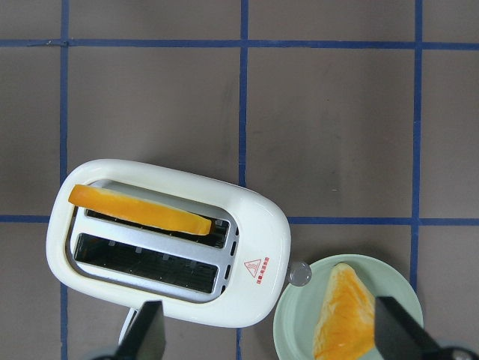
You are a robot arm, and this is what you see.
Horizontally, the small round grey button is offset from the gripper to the right.
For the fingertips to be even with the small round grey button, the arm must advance 6.7 inches.
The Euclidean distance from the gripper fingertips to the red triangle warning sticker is 6.1 inches.
